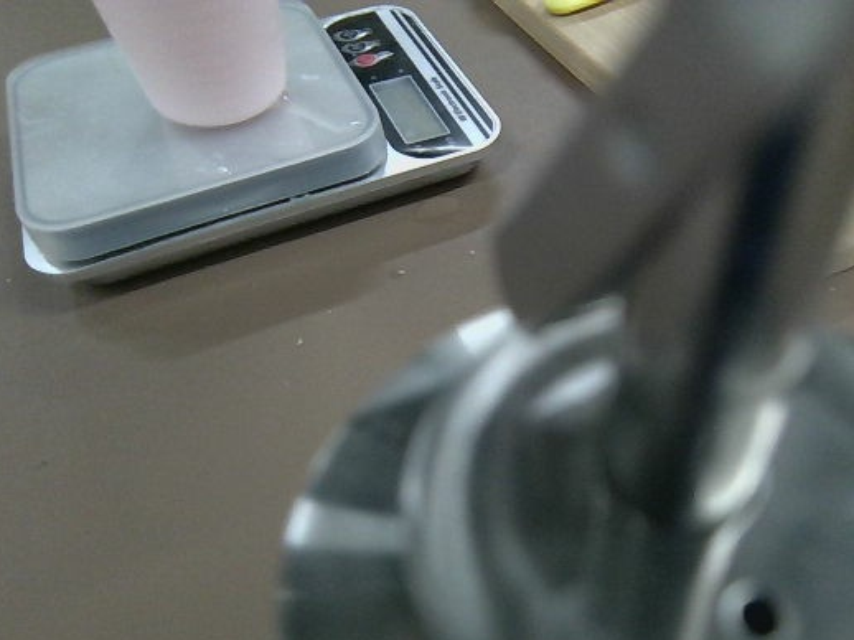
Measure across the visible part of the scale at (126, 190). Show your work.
True span: about 19.9 cm
Opposite edges: (16, 181), (467, 77)
Apparent span = sqrt((467 - 16)^2 + (181 - 77)^2) = 463 px
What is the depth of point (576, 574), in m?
0.131
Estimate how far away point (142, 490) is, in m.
0.256
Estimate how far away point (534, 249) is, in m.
0.114
